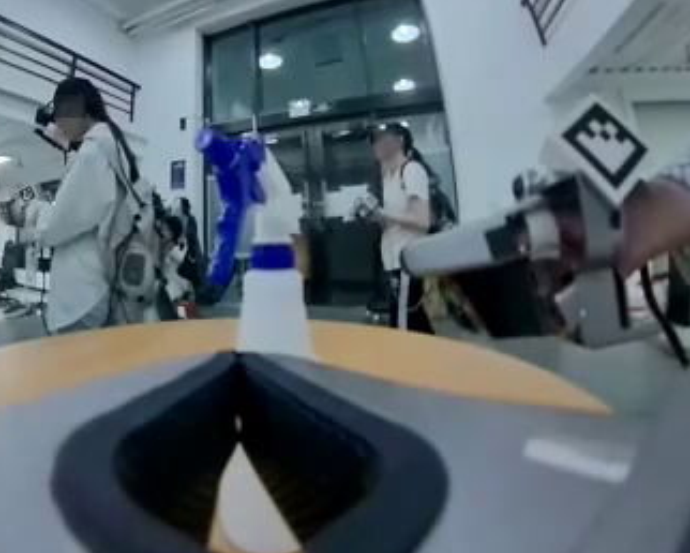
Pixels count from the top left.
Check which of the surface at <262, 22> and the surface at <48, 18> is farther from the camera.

surface at <262, 22>

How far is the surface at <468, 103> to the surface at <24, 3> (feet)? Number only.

15.3

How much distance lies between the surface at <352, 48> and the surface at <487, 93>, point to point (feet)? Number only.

5.2

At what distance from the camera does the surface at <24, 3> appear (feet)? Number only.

4.4

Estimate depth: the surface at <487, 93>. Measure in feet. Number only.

9.5

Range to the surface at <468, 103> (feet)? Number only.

9.6

